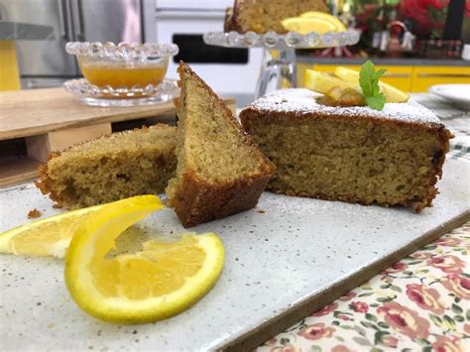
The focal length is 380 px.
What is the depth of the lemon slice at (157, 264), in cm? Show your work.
Endpoints: (65, 259), (224, 259)
Real size ≈ 6.8 cm
Apparent size = 224 - 65 = 159 px
Distance = focal length · real size / apparent size = 380 · 6.8 / 159 = 16.3 cm
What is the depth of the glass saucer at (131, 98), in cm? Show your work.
Endpoints: (67, 91), (178, 92)
Real size ≈ 11.0 cm
Apparent size = √((178 - 67)² + (92 - 91)²) = 111 px
Distance = focal length · real size / apparent size = 380 · 11.0 / 111 = 37.7 cm
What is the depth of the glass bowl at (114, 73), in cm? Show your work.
Endpoints: (63, 84), (177, 87)
Real size ≈ 11.3 cm
Apparent size = √((177 - 63)² + (87 - 84)²) = 114 px
Distance = focal length · real size / apparent size = 380 · 11.3 / 114 = 37.7 cm
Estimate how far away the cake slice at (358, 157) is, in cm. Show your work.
Endpoints: (241, 122), (449, 148)
Real size ≈ 14.5 cm
Apparent size = √((449 - 241)² + (148 - 122)²) = 210 px
Distance = focal length · real size / apparent size = 380 · 14.5 / 210 = 26.2 cm
